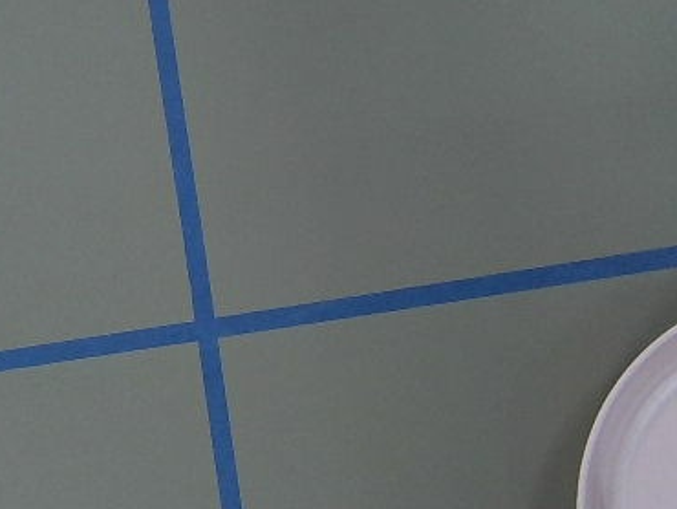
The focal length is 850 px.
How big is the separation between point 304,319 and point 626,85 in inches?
7.55

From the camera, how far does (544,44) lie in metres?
0.427

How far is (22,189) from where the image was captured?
0.420m

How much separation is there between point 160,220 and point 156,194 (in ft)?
0.043

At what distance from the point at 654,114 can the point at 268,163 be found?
0.187m

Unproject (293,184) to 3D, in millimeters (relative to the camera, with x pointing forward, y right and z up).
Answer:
(421, -22, 35)

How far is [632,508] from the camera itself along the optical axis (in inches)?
15.74

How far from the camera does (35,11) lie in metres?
0.430

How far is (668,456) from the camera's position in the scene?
403 millimetres

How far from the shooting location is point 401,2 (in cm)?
43.0

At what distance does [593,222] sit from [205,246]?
18.8 cm

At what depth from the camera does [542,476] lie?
1.334 ft

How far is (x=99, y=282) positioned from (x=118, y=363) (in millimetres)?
41

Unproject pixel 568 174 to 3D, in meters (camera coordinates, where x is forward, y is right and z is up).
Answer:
(0.421, 0.110, 0.038)

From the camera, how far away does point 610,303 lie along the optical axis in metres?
0.415

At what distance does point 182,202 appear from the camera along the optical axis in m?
0.420

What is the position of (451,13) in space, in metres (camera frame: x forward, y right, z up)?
(0.429, 0.055, 0.118)

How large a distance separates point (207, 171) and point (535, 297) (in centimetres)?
17.1
